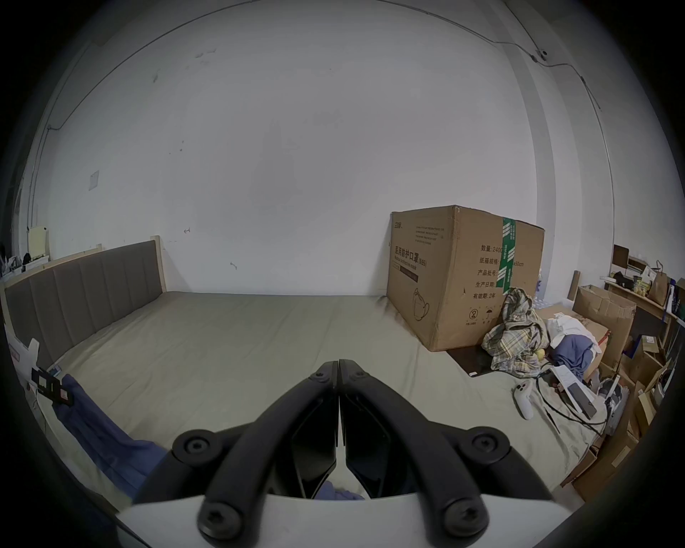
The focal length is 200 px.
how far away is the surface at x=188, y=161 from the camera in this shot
Roughly 90.4 centimeters from the viewpoint.
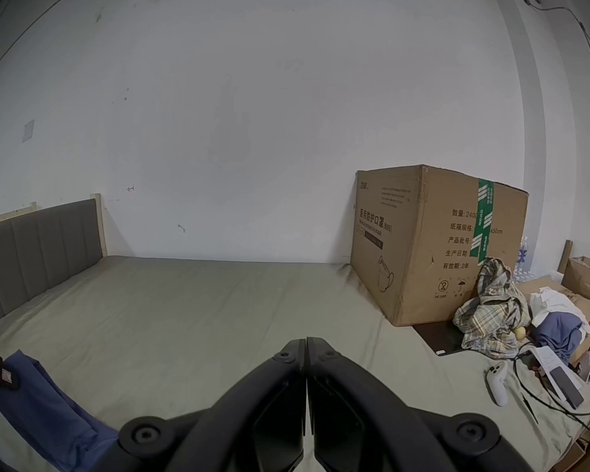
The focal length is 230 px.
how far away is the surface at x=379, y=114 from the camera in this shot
Roughly 105.0 centimeters from the viewpoint.
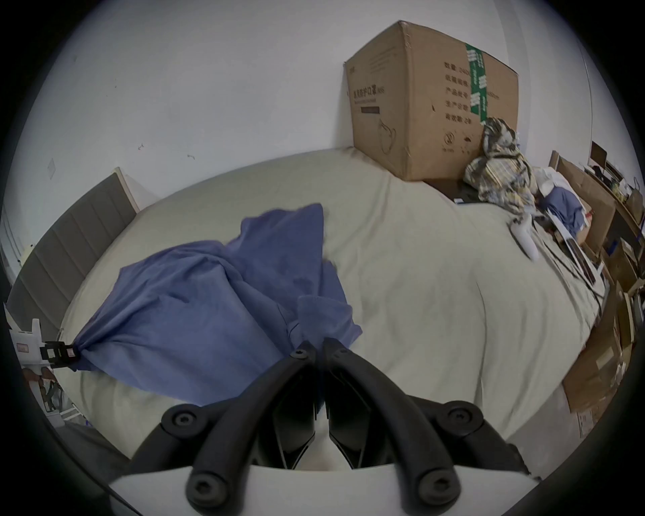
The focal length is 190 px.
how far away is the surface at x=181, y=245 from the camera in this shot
Roughly 39.0 centimeters from the viewpoint.
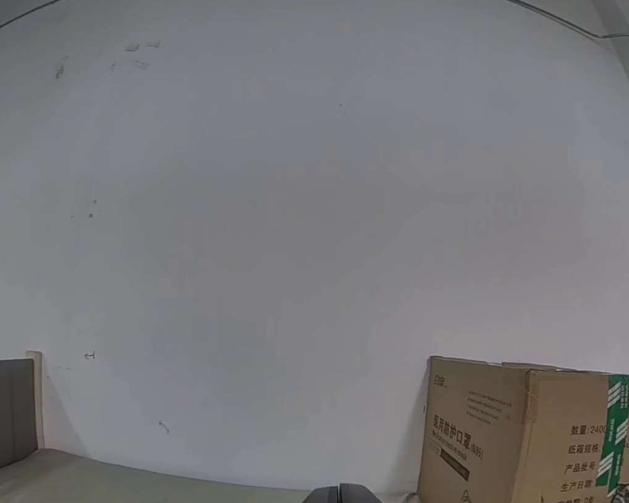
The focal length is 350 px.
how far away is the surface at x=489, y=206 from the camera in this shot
Roughly 126.7 centimeters from the viewpoint.
